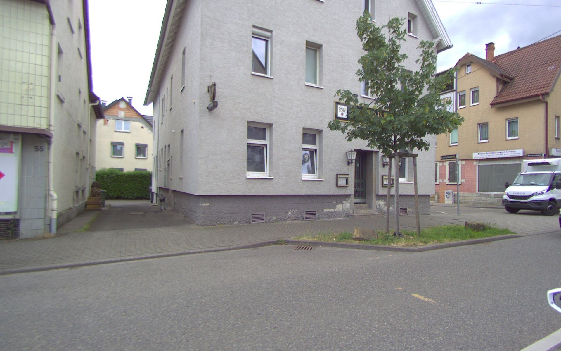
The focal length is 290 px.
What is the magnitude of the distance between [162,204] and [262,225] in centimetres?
815

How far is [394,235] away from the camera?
24.7 ft

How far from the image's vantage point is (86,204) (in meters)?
14.8

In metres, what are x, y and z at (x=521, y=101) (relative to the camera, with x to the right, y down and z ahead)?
(17.19, -5.25, 20.68)

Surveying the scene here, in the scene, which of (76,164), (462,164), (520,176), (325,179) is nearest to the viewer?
(325,179)

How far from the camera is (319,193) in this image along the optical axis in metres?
11.1

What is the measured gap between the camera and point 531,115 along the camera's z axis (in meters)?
20.2

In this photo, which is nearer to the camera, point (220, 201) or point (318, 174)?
point (220, 201)

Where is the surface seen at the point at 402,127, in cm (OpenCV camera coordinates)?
(295, -119, 710)

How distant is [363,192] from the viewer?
41.7 ft

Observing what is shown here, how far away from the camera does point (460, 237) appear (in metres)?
7.66

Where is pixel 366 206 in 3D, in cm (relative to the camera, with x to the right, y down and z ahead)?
(364, 120, 1252)

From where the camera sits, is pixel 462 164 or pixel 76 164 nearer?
pixel 76 164

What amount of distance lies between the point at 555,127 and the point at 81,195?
31.0 m

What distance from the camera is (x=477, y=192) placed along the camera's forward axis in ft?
76.2

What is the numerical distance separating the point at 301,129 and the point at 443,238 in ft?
19.3

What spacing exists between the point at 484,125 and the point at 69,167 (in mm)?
27202

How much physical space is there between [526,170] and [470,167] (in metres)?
8.11

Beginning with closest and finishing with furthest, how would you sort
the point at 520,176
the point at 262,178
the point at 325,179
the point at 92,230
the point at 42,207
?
the point at 42,207
the point at 92,230
the point at 262,178
the point at 325,179
the point at 520,176

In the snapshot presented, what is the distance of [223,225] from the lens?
29.4ft

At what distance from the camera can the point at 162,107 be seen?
17.3 meters

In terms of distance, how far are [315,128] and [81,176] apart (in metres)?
12.4
